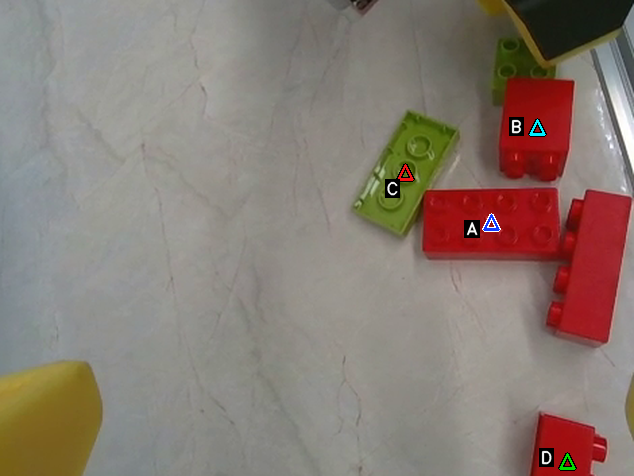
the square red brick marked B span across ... 32 millimetres
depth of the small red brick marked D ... 201 millimetres
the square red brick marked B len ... 48 millimetres
